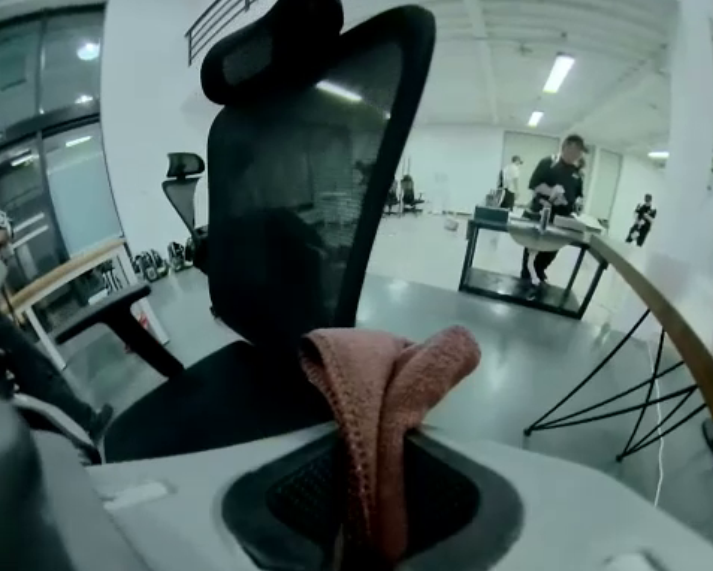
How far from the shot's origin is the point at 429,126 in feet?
17.338

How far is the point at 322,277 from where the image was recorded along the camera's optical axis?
27.3cm

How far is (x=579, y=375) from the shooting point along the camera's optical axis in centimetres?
77.7

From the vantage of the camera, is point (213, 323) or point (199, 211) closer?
point (199, 211)

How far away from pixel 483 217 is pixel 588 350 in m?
1.103

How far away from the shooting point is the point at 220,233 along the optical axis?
432 mm

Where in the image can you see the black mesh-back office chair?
(301, 178)

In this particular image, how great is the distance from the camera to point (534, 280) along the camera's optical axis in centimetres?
150.1

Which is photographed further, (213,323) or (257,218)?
(213,323)

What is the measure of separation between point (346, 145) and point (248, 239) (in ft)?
0.744

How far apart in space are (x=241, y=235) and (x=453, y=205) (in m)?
6.395

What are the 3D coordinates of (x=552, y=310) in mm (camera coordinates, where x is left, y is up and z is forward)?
(-1397, -146, 1271)

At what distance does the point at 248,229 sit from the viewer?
36.1 centimetres

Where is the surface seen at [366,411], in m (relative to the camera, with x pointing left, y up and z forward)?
(-0.003, -0.049, 0.080)

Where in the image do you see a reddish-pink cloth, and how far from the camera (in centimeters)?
[384,372], 9.0 centimeters

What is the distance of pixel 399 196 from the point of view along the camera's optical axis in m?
5.880

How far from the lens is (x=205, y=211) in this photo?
4.329 ft

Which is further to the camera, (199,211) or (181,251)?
(181,251)

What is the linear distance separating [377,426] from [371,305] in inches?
58.33
